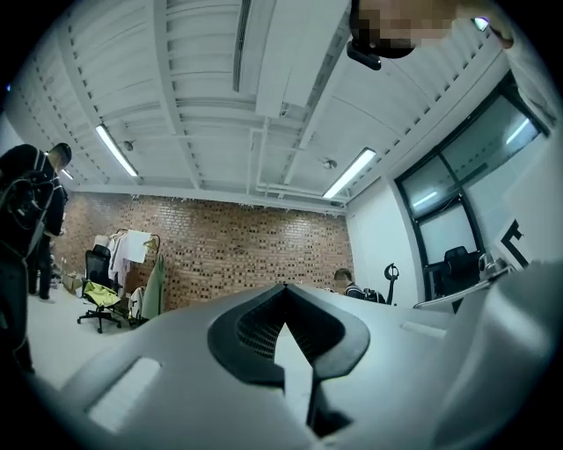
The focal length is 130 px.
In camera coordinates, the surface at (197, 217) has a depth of 86.0 inches.
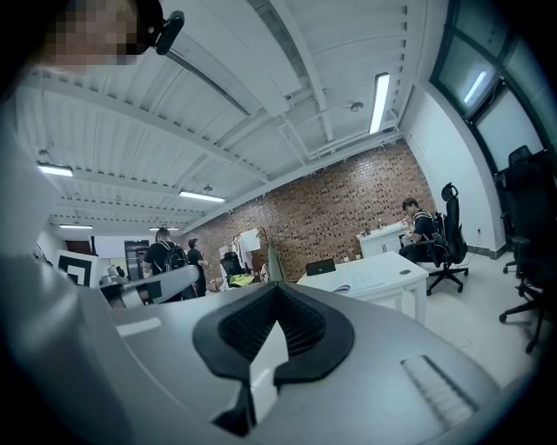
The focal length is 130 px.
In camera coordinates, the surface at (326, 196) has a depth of 104.5 inches.
